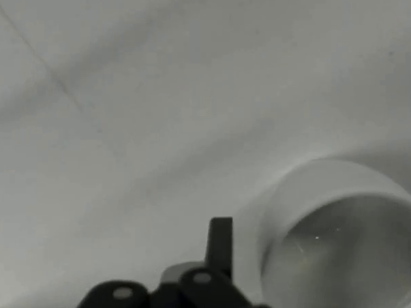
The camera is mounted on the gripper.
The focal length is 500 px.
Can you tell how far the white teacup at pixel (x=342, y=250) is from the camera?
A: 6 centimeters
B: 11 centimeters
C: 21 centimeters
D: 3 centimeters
C
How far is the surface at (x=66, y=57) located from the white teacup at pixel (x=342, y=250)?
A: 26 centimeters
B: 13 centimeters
B
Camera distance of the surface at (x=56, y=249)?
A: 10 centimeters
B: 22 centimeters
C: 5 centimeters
B
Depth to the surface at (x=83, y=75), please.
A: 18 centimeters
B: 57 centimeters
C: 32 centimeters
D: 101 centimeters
A
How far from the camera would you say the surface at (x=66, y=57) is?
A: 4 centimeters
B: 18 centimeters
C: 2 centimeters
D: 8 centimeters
B
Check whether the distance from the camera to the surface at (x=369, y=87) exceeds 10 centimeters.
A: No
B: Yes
B
